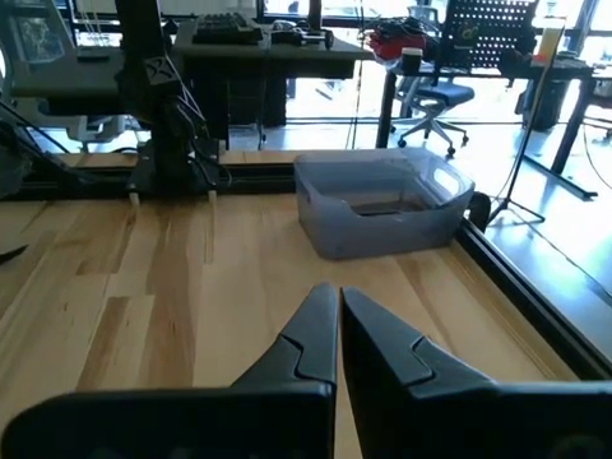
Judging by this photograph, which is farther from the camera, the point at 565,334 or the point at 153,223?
the point at 153,223

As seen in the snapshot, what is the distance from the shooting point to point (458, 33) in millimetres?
2102

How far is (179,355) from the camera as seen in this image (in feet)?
1.147

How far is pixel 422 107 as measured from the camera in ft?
11.103

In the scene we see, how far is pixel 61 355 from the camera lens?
34.3 cm

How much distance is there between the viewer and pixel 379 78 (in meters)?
2.956

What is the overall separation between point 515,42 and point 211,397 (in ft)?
8.823

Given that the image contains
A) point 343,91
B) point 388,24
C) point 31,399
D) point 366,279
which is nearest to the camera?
point 31,399

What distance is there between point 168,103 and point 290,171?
0.709 ft

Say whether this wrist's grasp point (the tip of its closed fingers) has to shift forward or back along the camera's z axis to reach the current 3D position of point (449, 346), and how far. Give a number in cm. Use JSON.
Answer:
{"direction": "forward", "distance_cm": 26.5}

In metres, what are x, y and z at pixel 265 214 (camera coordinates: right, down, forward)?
(-0.055, -0.020, 0.571)

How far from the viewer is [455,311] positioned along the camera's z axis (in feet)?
1.367

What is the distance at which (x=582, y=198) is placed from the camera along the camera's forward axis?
2.780 metres

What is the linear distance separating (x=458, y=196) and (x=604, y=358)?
0.220 meters

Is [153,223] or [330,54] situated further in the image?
[330,54]

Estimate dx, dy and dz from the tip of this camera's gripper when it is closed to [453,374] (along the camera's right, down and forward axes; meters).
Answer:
(0.011, 0.003, -0.048)

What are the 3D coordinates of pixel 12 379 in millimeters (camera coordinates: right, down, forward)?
(-229, 116, 320)

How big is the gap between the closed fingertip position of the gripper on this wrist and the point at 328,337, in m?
0.036

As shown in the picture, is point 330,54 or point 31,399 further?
point 330,54

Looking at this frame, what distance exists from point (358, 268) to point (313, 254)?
0.058 meters

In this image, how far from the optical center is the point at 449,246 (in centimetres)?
52.2

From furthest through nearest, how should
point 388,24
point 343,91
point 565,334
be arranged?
point 343,91 > point 388,24 > point 565,334

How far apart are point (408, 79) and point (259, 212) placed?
3034 mm

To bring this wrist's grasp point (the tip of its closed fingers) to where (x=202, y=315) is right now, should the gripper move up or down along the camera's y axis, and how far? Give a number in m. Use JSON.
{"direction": "down", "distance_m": 0.063}

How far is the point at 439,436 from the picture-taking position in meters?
0.048

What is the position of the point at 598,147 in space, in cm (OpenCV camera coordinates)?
(265.5, -74.7, 372.4)

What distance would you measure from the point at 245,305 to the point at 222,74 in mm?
696
